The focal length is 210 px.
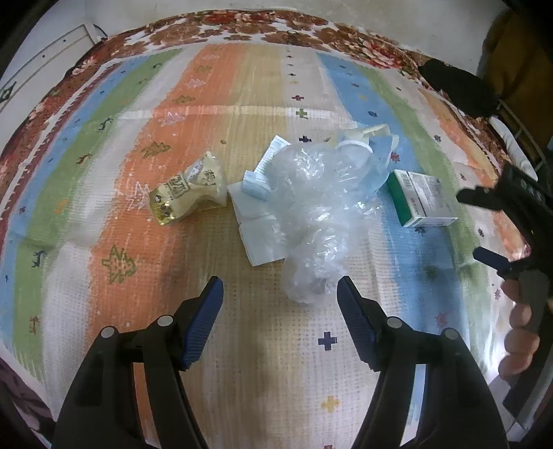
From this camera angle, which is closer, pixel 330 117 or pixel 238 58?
pixel 330 117

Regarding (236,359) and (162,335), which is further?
(236,359)

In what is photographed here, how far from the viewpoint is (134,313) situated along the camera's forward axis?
0.465 feet

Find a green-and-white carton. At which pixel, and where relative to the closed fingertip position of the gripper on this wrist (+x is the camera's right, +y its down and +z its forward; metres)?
[419, 198], offset (0.170, -0.071, 0.084)

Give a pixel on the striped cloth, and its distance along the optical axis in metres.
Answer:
(172,103), 0.271 metres

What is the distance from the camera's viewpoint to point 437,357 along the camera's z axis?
0.178ft

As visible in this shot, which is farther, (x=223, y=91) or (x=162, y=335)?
(x=223, y=91)

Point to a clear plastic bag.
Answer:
(318, 214)

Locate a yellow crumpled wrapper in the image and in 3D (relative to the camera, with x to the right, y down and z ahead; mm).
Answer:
(186, 193), at (-82, -31, 173)

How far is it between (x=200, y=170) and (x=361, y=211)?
14.0 centimetres

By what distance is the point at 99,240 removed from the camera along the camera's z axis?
0.16m

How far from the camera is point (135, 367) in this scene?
12.0 cm

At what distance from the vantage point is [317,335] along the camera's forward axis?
0.16m

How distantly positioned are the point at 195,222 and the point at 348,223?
13.5cm

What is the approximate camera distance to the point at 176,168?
21.4cm

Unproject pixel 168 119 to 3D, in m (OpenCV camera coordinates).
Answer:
(-0.162, -0.160, 0.251)

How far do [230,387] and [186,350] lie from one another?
102 mm

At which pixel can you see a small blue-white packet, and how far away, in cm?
(255, 182), 19.1 cm

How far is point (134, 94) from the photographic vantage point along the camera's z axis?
11.16 inches

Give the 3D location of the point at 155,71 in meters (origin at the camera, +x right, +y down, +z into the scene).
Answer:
(-0.293, -0.370, 0.330)

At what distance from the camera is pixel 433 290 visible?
0.19 metres
